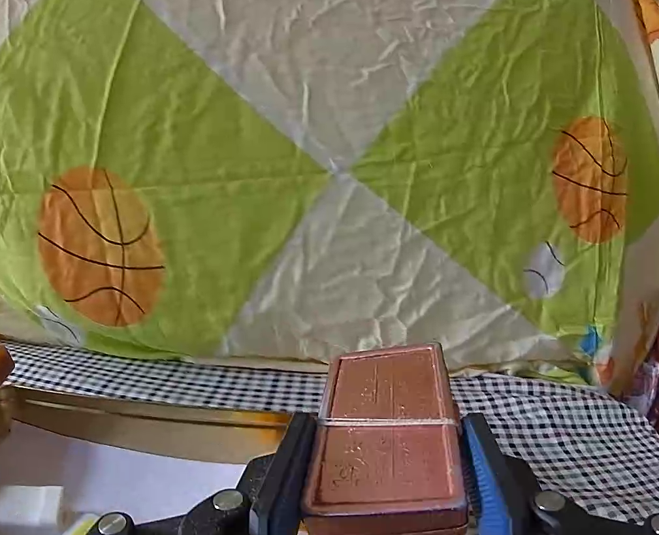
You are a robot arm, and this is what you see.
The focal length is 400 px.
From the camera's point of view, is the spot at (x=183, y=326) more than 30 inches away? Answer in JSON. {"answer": false}
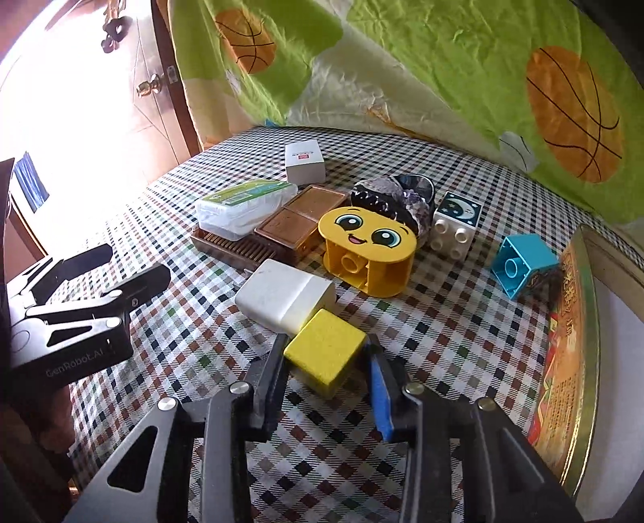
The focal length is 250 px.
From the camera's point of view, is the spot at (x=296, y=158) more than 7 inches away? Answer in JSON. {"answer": true}
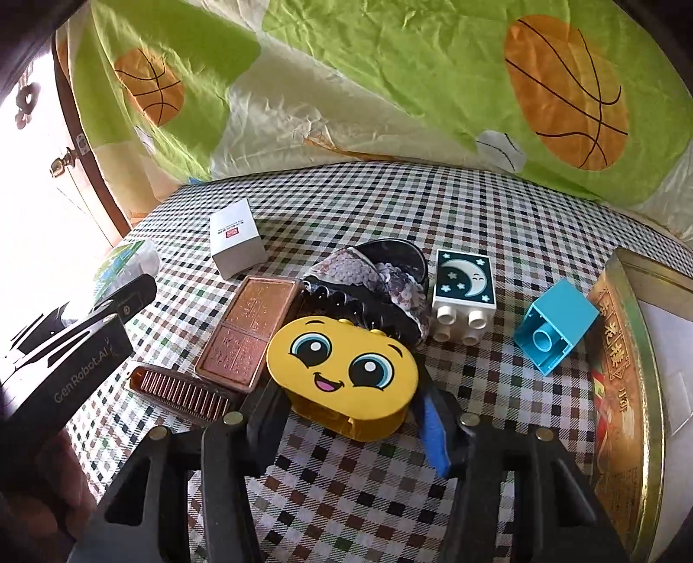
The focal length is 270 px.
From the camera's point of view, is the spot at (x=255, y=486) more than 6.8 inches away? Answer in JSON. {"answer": false}
